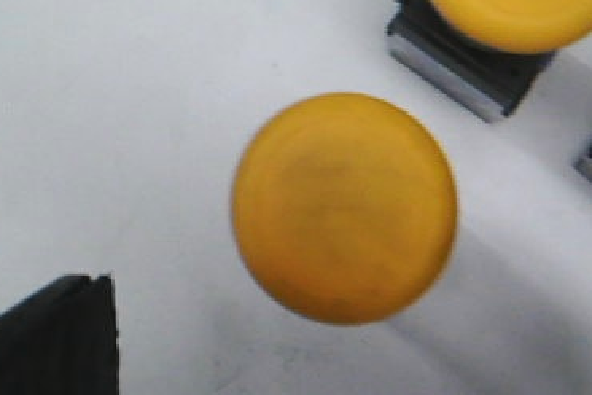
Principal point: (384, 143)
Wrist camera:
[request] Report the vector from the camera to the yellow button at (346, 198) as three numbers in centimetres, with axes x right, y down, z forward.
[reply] -0.6, 0.9, 12.7
